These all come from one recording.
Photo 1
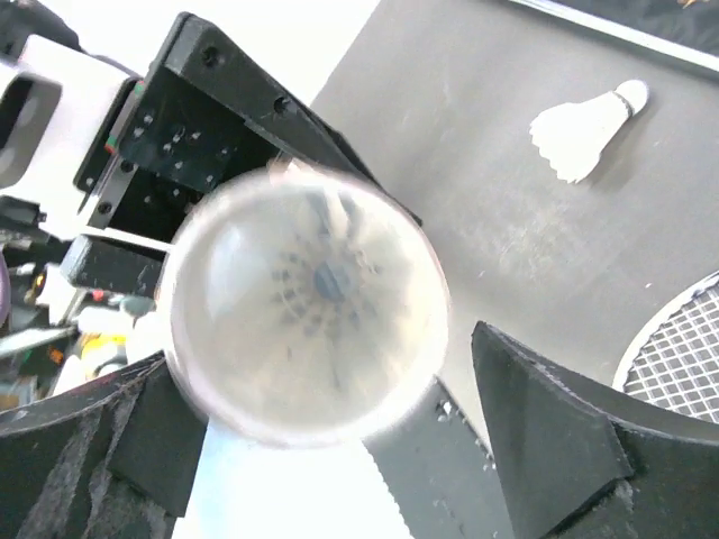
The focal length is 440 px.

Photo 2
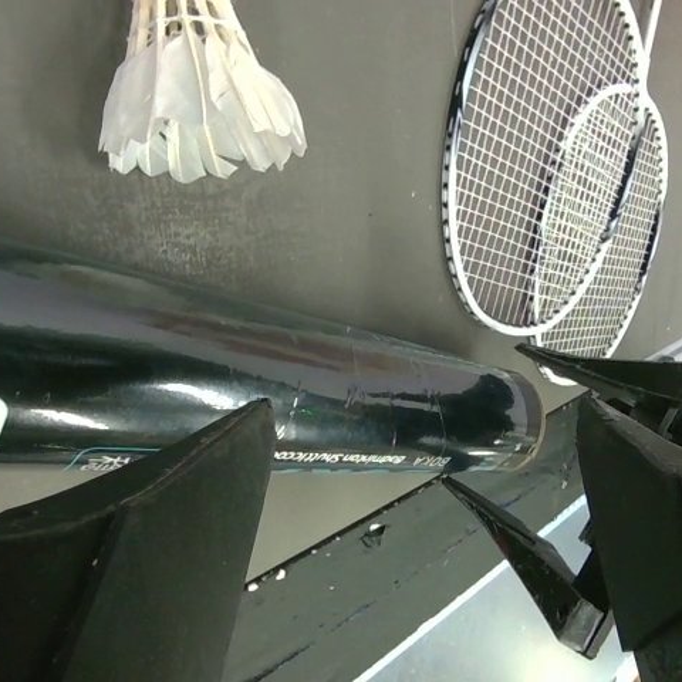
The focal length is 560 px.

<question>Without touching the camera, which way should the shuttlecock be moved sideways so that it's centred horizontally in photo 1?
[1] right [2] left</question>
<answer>[2] left</answer>
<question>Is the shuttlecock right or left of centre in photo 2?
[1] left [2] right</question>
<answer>[1] left</answer>
